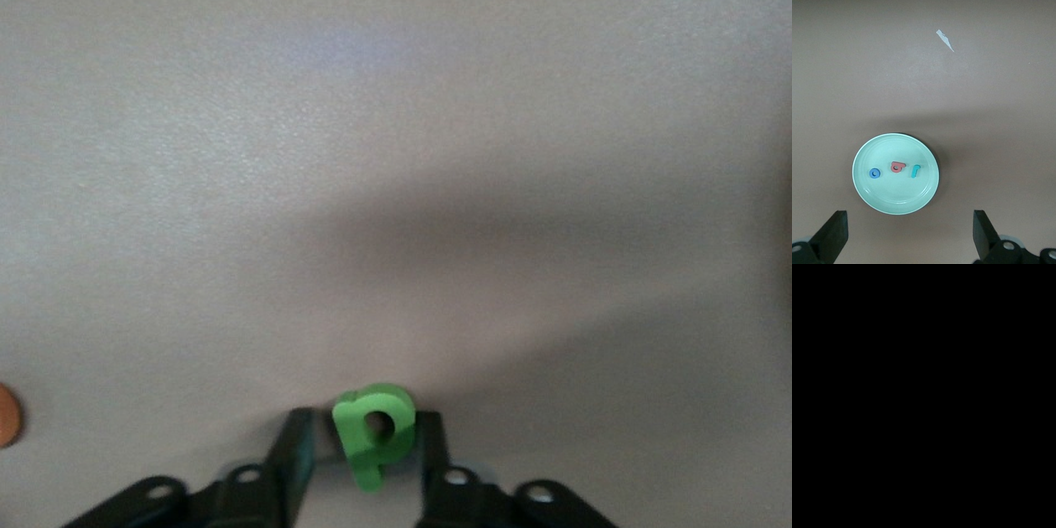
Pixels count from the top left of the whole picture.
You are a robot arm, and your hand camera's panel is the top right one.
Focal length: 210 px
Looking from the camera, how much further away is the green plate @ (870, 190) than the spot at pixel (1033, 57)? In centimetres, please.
~6.8 cm
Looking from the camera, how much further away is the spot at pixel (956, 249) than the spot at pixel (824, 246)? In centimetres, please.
~43.2 cm
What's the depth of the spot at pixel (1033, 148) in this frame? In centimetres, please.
~48.5 cm
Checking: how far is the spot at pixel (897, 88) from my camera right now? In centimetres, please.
~47.2 cm
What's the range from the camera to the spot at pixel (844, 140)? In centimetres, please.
~50.1 cm
